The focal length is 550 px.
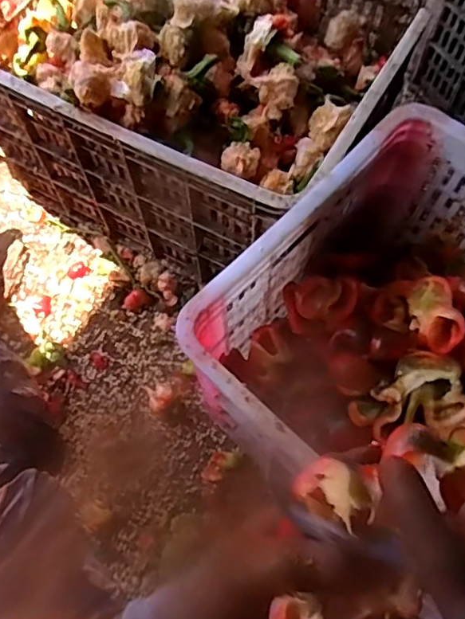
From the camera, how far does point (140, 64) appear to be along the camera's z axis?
1.880ft

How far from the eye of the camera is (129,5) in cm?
61.1

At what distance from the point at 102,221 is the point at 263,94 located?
12.88 inches

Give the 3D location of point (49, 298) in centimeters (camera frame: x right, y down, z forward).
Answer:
(-28.3, -1.7, 83.1)

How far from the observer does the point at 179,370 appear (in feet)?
2.565

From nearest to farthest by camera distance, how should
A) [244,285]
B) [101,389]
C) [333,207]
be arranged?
[244,285] < [333,207] < [101,389]

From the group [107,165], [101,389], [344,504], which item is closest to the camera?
[344,504]

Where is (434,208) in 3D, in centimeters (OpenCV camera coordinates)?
(23.5, -11.8, 65.9)

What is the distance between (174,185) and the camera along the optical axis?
63.6 centimetres

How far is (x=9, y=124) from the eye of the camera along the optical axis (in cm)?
72.7

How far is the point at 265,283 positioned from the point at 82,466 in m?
0.371

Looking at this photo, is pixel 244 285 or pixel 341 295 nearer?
pixel 244 285

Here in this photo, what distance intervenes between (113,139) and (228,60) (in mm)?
169

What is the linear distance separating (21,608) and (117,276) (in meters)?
0.508

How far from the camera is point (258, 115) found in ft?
2.063

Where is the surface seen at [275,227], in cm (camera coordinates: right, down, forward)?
(4.0, -7.7, 52.3)

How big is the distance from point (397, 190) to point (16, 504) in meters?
0.550

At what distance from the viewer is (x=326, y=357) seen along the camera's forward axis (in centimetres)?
62.1

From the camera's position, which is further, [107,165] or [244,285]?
[107,165]

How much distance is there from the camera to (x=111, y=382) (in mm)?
781

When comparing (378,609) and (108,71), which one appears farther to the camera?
(108,71)

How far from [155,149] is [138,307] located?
12.07 inches

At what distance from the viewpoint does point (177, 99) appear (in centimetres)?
59.1
